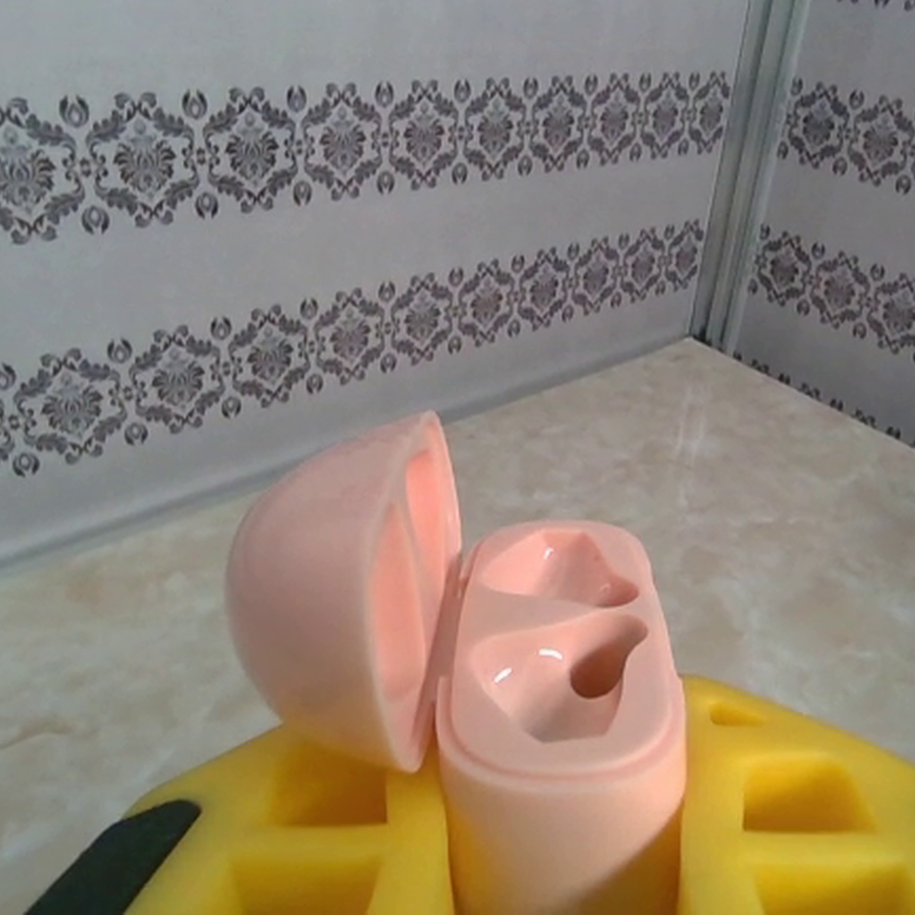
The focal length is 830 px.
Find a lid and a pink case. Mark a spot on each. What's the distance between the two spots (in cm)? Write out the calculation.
Lid: at (347, 554), depth: about 6.4 cm
Pink case: at (529, 649), depth: about 7.7 cm
Difference across the image: about 1.7 cm
Depth difference = 7.7 - 6.4 = 1.3 cm
Distance = sqrt(difference across the image^2 + depth difference^2) = sqrt(1.7^2 + 1.3^2) = 2.1 cm
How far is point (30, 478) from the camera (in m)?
0.472
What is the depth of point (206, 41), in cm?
43.8
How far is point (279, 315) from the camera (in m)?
0.537
